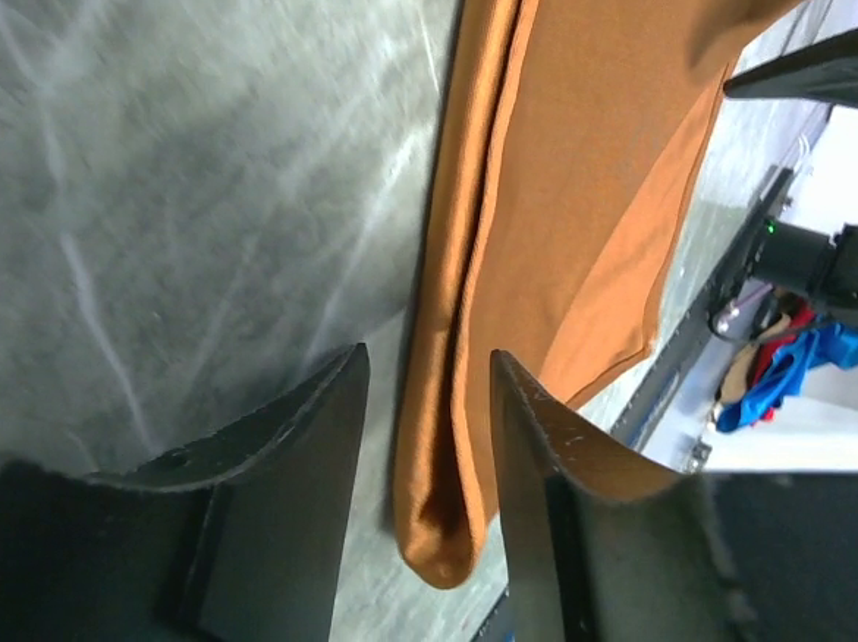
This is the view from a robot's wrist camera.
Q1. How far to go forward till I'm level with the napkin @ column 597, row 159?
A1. 3.7 inches

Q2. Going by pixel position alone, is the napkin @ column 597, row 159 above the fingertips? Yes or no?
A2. yes

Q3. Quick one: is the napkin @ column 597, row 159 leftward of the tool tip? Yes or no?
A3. no

